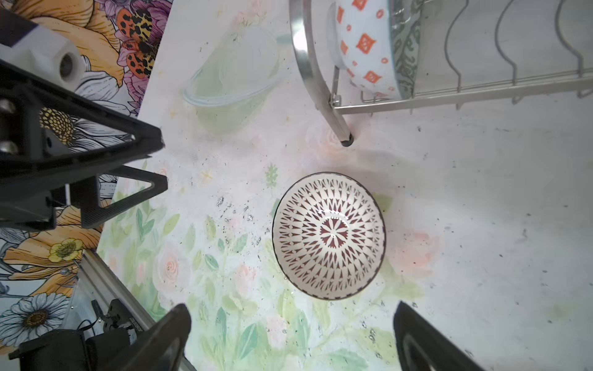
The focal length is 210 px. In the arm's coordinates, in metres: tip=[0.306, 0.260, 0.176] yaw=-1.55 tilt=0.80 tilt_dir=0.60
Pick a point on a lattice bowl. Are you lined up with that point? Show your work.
Lattice bowl: at (328, 228)
Going straight down, the gripper lands at: (351, 271)
Offset right in the image: about -0.029 m
Offset up in the image: about 0.042 m
Image right, in the arm's axes = (cos(yaw), sin(yaw)) = (cos(-1.55), sin(-1.55)) = (0.021, -1.000)
Image up, in the arm's axes = (-sin(yaw), cos(yaw)) = (1.000, 0.021)
Move = offset right * image right + offset up * image up = -0.029 * (0.021, -1.000) + 0.042 * (1.000, 0.021) = (0.041, 0.030) m
Target = tip + move = (0.306, 0.260) + (0.041, 0.030) = (0.347, 0.290) m
Distance to move = sqrt(0.041^2 + 0.030^2) = 0.051 m
Lined up (within 0.02 m)? 0.051 >= 0.02, so no
